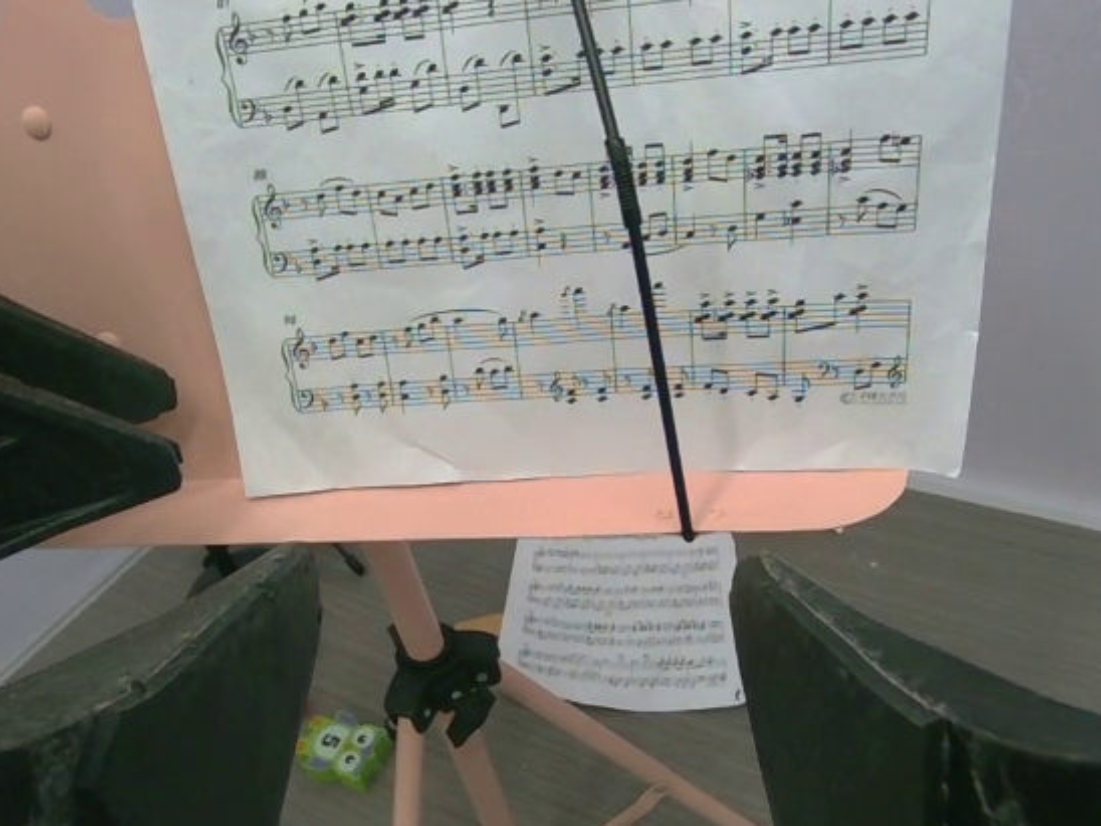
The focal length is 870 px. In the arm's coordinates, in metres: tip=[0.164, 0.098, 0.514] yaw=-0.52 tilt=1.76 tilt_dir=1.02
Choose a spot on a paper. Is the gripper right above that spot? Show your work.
Paper: at (376, 93)
Going straight down, the gripper lands: below the picture
Offset right in the picture ≈ -0.030 m
Offset up in the picture ≈ 0.125 m
Picture right, in the arm's axes = (cos(yaw), sin(yaw)) = (cos(-0.52), sin(-0.52)) = (0.868, -0.497)
Picture up, in the arm's axes = (-sin(yaw), cos(yaw)) = (0.497, 0.868)
Move = offset right × picture right + offset up × picture up = -0.030 × (0.868, -0.497) + 0.125 × (0.497, 0.868) = (0.036, 0.123) m
Goal = tip + move = (0.164, 0.098) + (0.036, 0.123) = (0.200, 0.221) m
Distance to move = √(0.036² + 0.123²) = 0.128 m
Lined up (within 0.02 m)? 0.128 ≥ 0.02, so no
